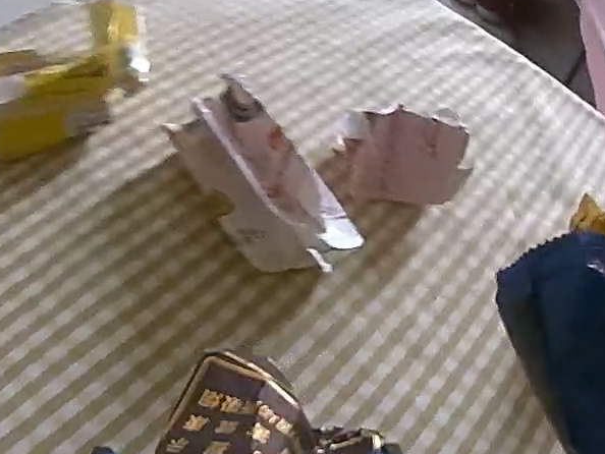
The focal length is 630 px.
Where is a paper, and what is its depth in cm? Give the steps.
Location: (283, 217)
Endpoints: (219, 221), (301, 155)
Size in pixels = √((301 − 219)² + (221 − 155)²) = 105 px
True size ≈ 4.4 cm
Distance from the camera = focal length × true size / size in pixels = 630 × 4.4 / 105 = 26.4 cm
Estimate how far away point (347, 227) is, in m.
0.248
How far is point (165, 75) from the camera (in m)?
0.333
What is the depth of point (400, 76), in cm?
37.5
